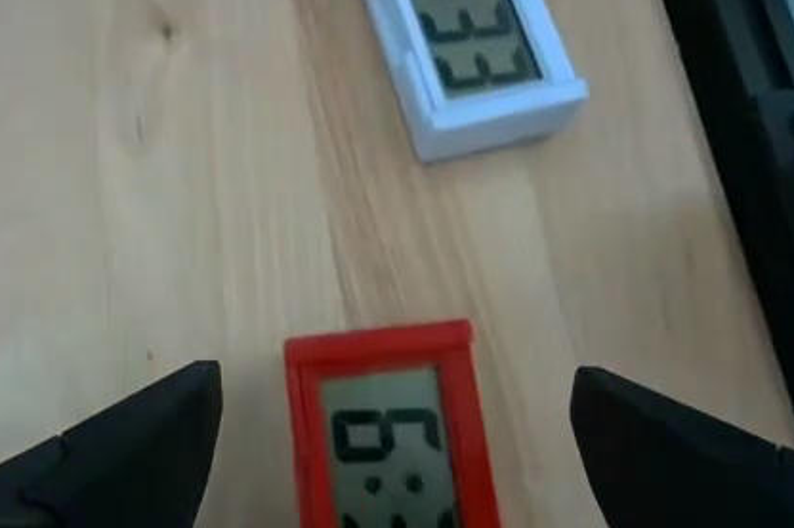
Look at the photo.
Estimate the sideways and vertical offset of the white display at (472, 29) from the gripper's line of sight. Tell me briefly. Slide 1.9 cm right and 6.1 cm up.
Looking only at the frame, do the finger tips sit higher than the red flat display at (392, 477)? Yes.
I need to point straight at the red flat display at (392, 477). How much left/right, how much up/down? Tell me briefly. Just 0.0 cm left and 1.5 cm down.
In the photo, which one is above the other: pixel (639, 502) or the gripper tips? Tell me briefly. In the photo, the gripper tips are above pixel (639, 502).
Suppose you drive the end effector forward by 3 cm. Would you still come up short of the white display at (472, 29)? Yes
